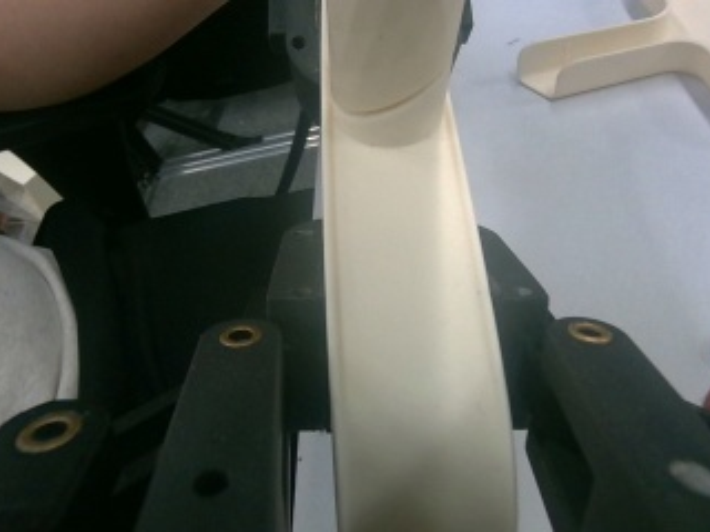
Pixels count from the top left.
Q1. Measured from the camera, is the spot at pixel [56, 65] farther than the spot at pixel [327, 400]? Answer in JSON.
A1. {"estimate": true}

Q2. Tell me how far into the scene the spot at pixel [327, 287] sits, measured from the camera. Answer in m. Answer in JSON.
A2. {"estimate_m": 0.079}

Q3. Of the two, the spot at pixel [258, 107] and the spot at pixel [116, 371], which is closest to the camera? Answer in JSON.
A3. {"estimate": "spot at pixel [116, 371]"}

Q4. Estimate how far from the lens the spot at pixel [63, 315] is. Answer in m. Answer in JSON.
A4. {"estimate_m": 0.284}

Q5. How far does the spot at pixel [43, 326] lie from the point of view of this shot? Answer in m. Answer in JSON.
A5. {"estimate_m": 0.268}

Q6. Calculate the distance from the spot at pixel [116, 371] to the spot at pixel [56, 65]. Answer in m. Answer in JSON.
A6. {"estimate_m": 0.192}

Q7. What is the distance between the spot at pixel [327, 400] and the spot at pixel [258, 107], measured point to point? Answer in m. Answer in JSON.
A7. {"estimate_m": 1.411}

